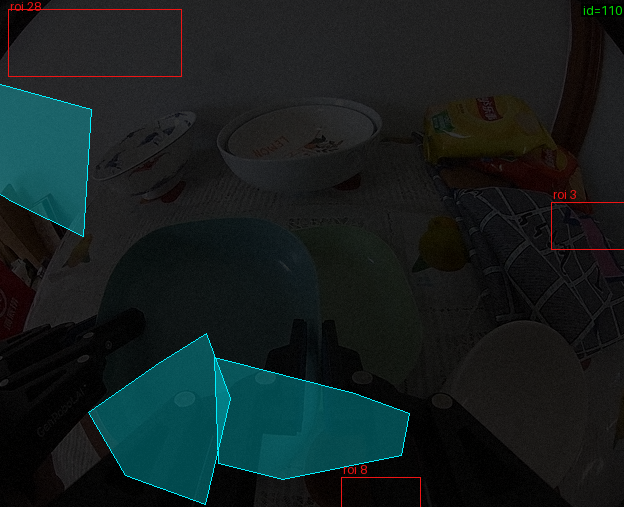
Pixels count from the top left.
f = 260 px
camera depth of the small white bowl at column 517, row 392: 134 mm
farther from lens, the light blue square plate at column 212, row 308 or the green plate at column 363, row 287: the green plate
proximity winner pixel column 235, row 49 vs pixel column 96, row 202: pixel column 235, row 49
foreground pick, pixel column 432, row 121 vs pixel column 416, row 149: pixel column 432, row 121
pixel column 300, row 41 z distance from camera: 285 mm
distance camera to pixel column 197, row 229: 174 mm
